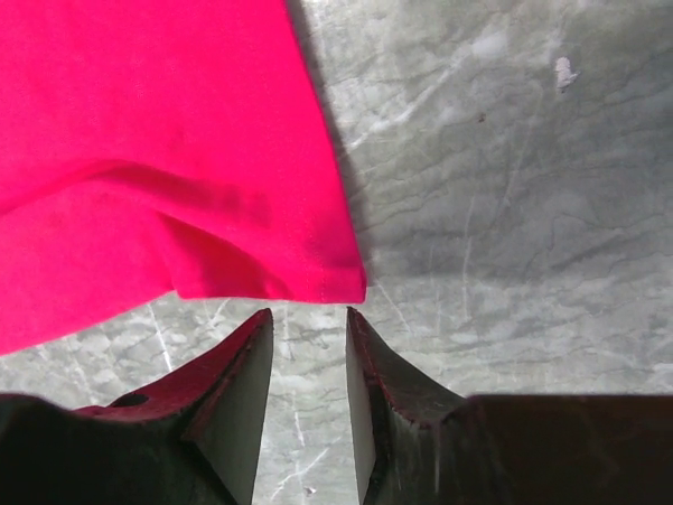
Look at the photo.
To bring the tool in line with the fabric located at (143, 150), nudge it left.
Only counting the approach direction, the fabric located at (143, 150) is forward of the fingertip plane by 0.057 m.
